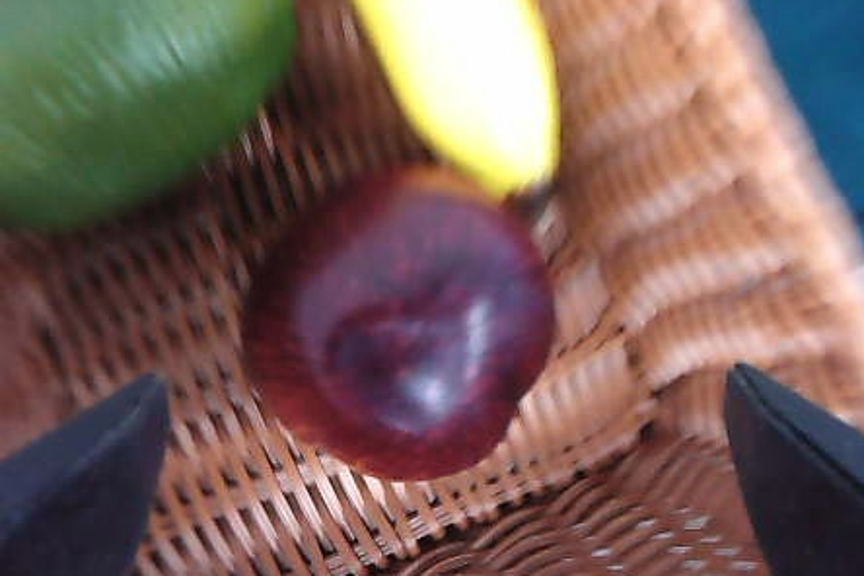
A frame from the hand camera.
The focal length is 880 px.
- To crop this photo so the plum is cut out but the green oval fruit at pixel (88, 72) stays in, which side should be trimmed: left or right?
A) left B) right
- B
- Shove the plum toward the green oval fruit at pixel (88, 72): does it go right or left in this picture?
A) right B) left
- B
- If you read the image row by row starting at the bottom edge, which of the green oval fruit at pixel (88, 72) or the plum comes up first?
A) the green oval fruit B) the plum
- B
- Splitting the image down the middle, would the left piece hold less or more of the wicker basket at pixel (670, 203) than the right piece?
A) more B) less
- B
